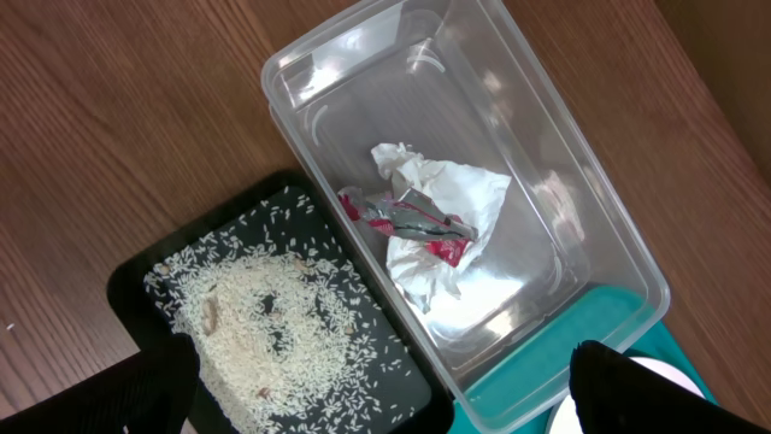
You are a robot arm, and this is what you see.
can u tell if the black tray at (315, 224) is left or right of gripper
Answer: left
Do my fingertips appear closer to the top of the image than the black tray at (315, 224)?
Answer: no
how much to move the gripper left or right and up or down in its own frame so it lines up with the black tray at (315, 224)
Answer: left by 6.7 centimeters, down by 9.5 centimeters
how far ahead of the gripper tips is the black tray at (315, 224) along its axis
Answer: about 25.6 centimeters
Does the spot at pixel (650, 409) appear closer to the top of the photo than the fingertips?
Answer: no
